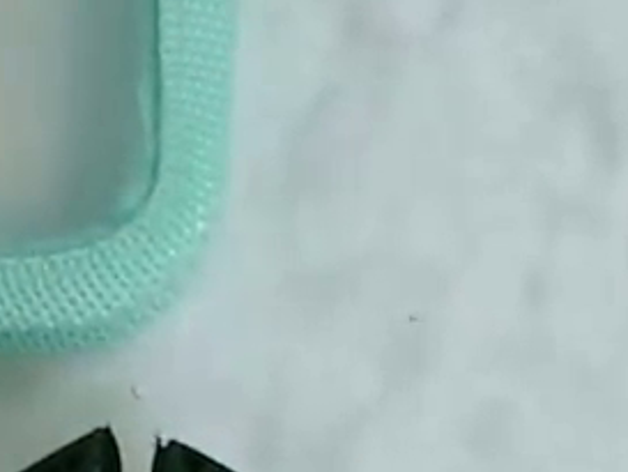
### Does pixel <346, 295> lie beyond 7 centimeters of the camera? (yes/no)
yes

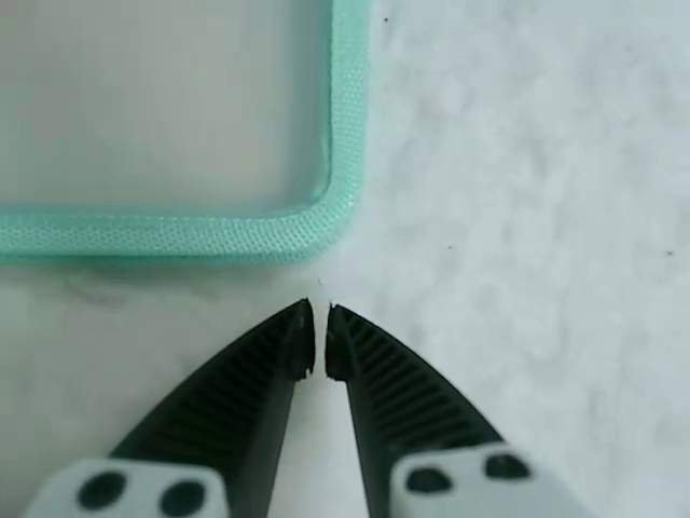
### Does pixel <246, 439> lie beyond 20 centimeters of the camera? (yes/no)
no

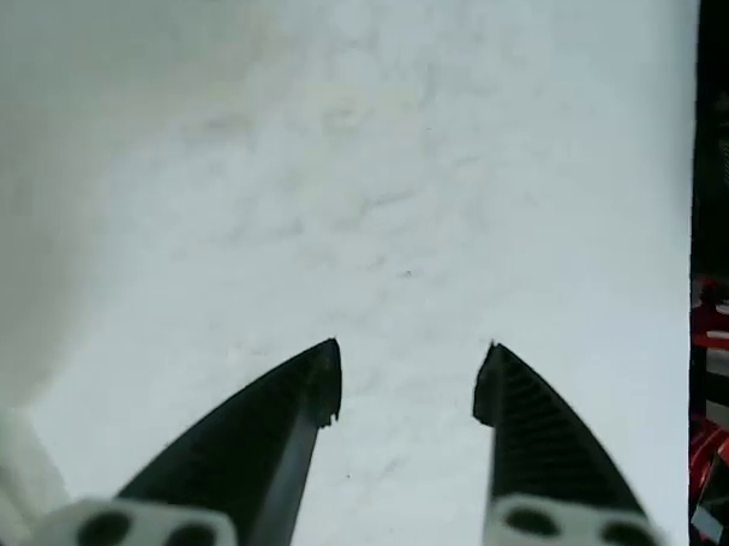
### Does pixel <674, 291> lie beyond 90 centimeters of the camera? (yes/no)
no

